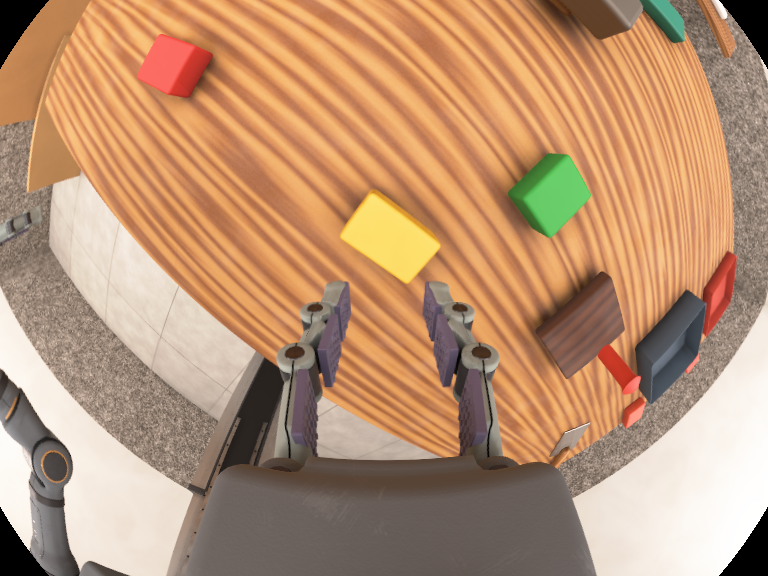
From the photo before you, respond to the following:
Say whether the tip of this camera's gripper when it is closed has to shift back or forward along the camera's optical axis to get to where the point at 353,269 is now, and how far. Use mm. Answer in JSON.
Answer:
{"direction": "forward", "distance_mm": 131}

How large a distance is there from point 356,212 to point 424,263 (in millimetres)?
72

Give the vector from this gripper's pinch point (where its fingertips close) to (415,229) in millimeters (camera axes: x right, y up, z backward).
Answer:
(24, 62, -73)

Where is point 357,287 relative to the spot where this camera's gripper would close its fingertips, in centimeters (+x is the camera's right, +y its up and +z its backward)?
(-3.0, 1.5, -14.0)

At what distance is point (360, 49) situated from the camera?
0.558 feet

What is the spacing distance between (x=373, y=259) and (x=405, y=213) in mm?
49

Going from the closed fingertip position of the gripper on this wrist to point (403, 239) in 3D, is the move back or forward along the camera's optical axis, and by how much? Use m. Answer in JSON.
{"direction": "forward", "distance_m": 0.077}

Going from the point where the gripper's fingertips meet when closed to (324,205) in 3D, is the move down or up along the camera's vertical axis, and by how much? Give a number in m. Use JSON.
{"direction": "up", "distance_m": 0.092}

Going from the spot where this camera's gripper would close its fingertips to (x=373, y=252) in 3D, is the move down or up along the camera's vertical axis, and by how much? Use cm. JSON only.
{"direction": "up", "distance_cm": 4.4}

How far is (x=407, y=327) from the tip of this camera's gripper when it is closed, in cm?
16.9

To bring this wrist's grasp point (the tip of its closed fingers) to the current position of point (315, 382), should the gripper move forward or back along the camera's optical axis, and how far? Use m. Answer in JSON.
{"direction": "back", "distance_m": 0.043}

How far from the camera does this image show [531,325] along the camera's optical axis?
11.97 inches

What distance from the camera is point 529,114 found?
0.632ft

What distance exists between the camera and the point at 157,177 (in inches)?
8.42

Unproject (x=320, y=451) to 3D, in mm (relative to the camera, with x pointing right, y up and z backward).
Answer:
(-527, -1357, -1882)

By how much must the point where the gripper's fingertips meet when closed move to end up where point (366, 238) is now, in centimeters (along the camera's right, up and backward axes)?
(-1.6, 5.5, -7.7)

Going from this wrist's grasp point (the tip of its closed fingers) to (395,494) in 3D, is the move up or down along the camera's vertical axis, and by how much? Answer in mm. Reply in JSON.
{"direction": "down", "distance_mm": 23}

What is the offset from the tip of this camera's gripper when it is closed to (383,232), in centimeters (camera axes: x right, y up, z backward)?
(-0.2, 5.9, -7.4)

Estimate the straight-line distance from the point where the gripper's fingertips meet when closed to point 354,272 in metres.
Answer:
0.14

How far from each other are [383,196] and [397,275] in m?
0.07
